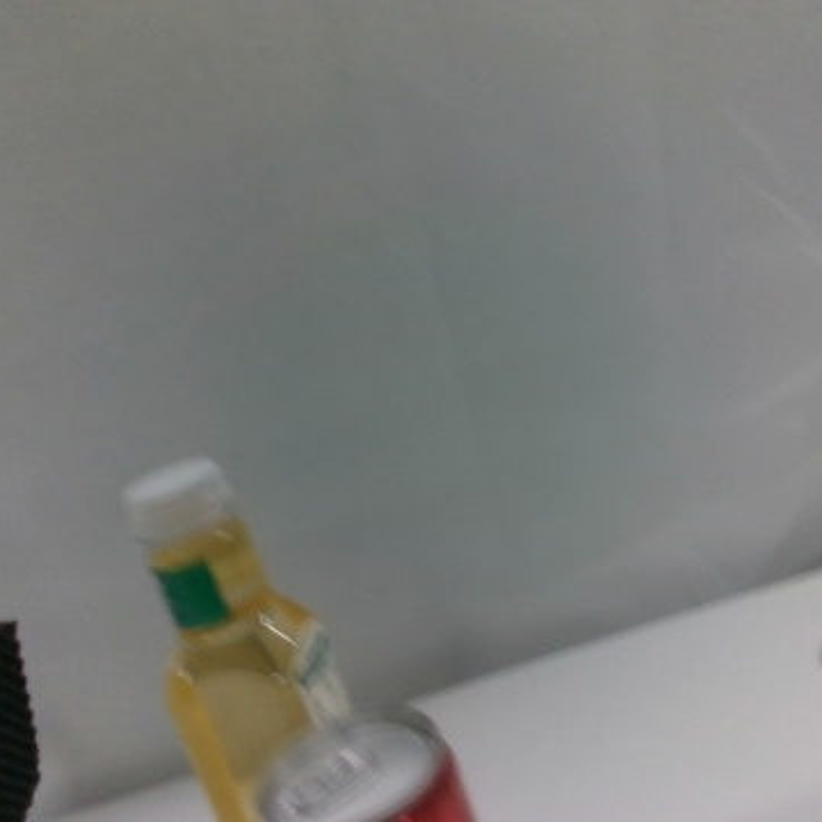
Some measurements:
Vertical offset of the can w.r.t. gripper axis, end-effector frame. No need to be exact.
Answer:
down: 110 millimeters
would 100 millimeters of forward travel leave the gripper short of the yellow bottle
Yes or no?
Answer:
yes
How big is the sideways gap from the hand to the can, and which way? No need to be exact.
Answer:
left: 21 millimeters
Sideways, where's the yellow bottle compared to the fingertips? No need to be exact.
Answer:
left: 74 millimeters
